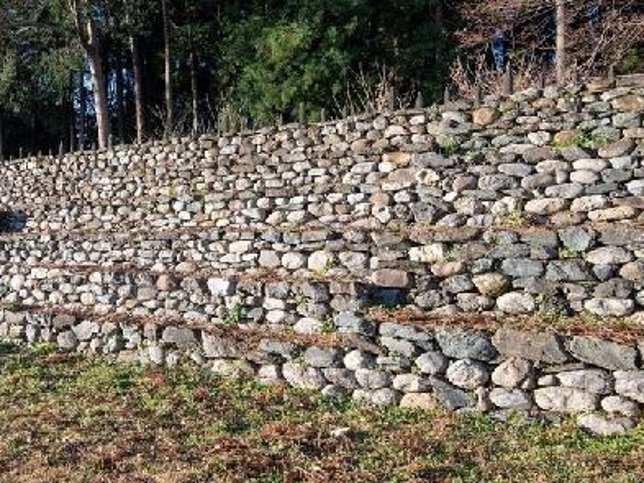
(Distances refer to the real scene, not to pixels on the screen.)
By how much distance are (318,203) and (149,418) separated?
384 cm

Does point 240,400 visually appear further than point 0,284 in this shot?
No

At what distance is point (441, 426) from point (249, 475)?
1.52 meters

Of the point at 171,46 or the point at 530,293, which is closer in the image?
the point at 530,293

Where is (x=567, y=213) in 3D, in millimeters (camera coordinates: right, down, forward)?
(2285, -255, 6350)

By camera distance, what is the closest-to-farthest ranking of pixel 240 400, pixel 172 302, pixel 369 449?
pixel 369 449
pixel 240 400
pixel 172 302

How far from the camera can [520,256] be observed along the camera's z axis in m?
5.37

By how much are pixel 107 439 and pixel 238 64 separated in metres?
11.1

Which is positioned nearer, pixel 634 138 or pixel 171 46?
pixel 634 138

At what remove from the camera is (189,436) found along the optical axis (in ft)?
12.9

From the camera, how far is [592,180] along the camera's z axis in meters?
6.36

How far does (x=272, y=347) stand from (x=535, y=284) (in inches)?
86.5

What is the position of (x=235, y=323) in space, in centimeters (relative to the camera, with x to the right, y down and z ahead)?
(-88, 81, 574)

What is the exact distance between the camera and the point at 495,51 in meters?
13.9

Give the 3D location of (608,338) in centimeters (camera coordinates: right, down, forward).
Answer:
(186, 66, 444)

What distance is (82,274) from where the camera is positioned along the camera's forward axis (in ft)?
21.7

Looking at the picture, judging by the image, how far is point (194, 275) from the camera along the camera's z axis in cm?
613

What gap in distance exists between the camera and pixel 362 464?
3674 mm

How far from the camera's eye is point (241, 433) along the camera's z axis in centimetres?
407

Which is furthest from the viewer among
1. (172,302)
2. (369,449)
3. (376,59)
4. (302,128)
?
(376,59)

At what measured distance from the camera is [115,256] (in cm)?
749

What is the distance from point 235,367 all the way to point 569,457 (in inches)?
102

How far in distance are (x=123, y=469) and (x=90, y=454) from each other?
0.32m
